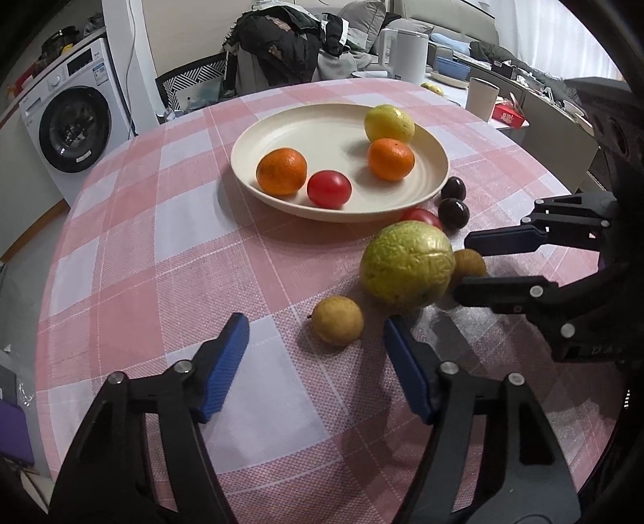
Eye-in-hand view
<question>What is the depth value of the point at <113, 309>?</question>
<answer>16.1 centimetres</answer>
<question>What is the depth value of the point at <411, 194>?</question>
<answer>22.0 centimetres</answer>
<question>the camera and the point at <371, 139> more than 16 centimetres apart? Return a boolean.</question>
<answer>true</answer>
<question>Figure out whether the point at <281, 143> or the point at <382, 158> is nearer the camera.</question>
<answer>the point at <382, 158></answer>
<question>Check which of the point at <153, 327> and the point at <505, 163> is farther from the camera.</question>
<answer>the point at <505, 163></answer>
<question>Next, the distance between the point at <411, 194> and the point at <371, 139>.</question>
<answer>8.4 centimetres</answer>
